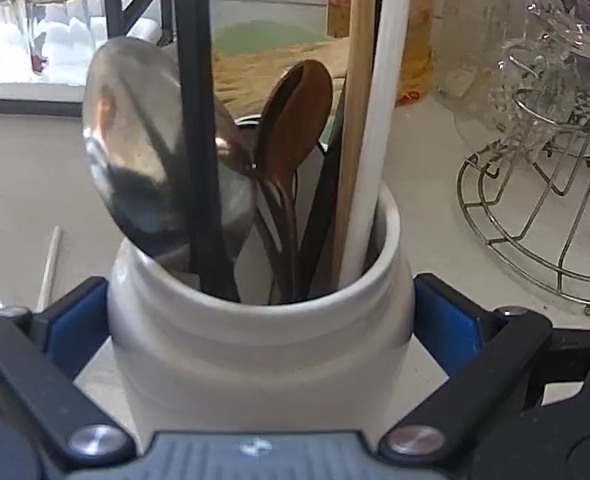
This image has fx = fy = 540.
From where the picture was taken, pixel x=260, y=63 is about thirty-one centimetres away.
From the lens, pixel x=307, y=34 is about thirty-seven centimetres away.
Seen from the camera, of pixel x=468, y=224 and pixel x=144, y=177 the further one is pixel x=468, y=224.
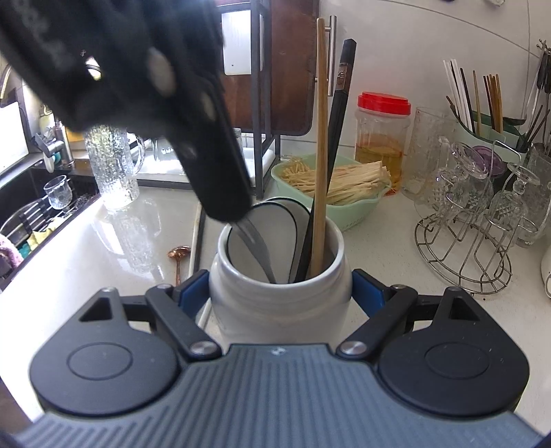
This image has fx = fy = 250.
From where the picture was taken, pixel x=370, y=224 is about thirty-four centimetres away.
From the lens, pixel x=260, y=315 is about ten centimetres away.
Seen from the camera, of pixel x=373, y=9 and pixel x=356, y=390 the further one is pixel x=373, y=9.
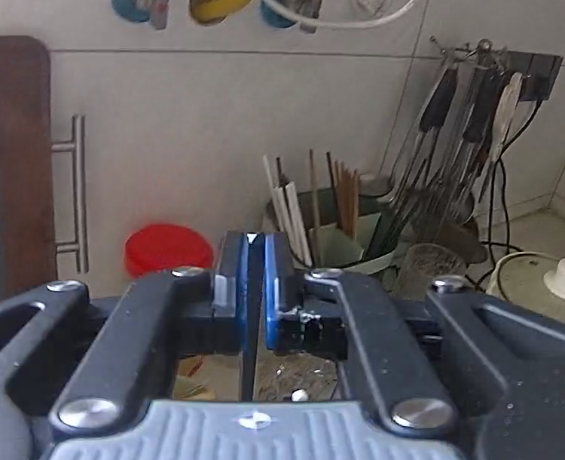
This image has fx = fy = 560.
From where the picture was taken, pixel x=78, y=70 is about forty-seven centimetres away.
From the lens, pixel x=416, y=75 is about seventy-two centimetres away.
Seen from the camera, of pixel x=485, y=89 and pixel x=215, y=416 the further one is pixel x=485, y=89.
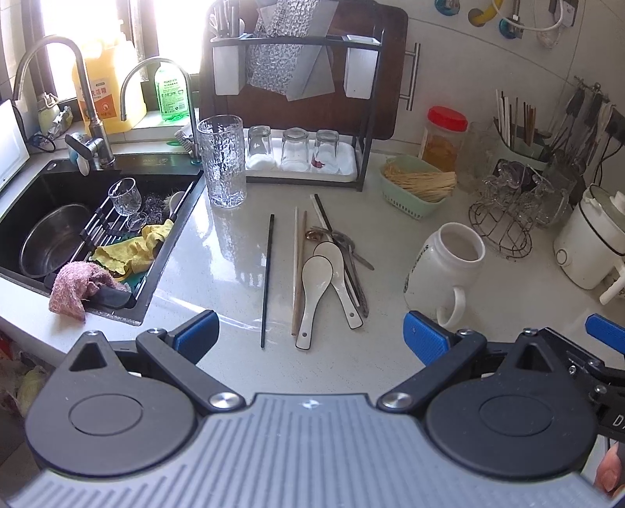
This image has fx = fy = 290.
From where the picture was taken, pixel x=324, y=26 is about thirty-five centimetres away.
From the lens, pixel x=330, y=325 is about thirty-eight centimetres away.
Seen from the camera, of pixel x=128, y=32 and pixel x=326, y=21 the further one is pixel x=128, y=32.
